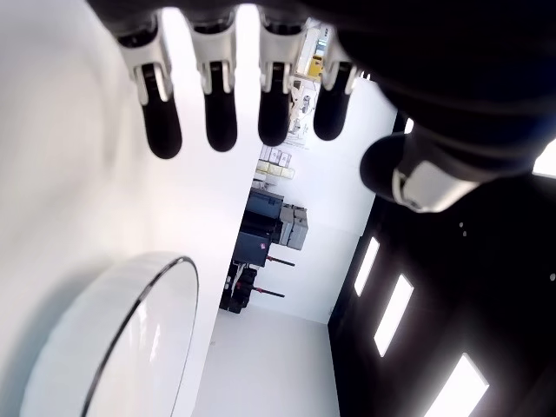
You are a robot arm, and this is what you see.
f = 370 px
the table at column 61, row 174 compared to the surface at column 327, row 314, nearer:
the table at column 61, row 174
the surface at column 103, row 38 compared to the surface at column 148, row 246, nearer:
the surface at column 103, row 38
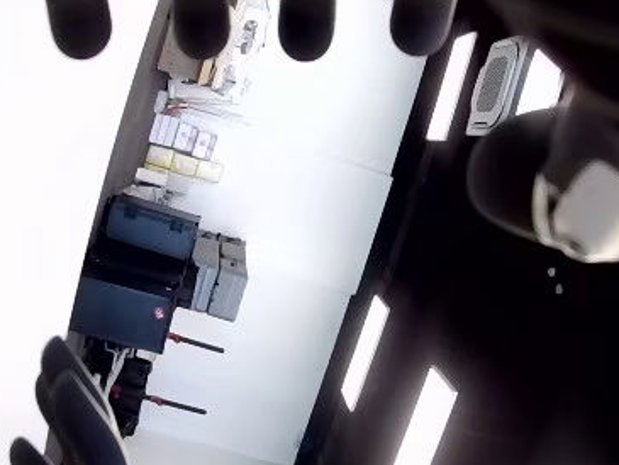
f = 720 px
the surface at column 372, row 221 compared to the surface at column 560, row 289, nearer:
the surface at column 560, row 289
